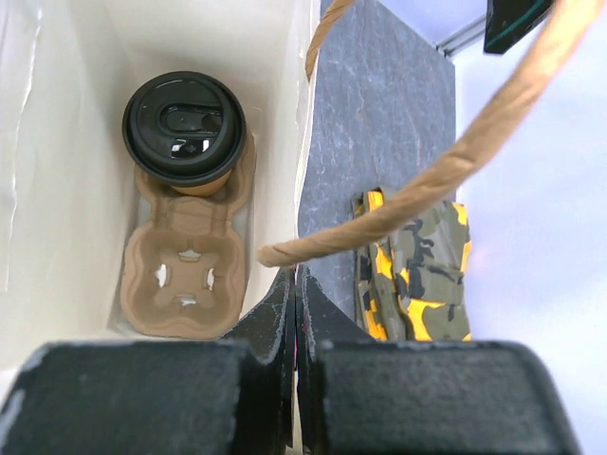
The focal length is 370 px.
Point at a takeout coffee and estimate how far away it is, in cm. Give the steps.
Location: (184, 127)
Edge pixels: (131, 98), (238, 158)
Apparent span = √((238 - 131)² + (158 - 98)²) = 123 px
Physical span ≈ 8.6 cm
Depth = focal length · physical span / apparent span = 370 · 8.6 / 123 = 25.9 cm
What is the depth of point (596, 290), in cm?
50.9
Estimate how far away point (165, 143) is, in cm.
26.3
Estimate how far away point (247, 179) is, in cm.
33.3
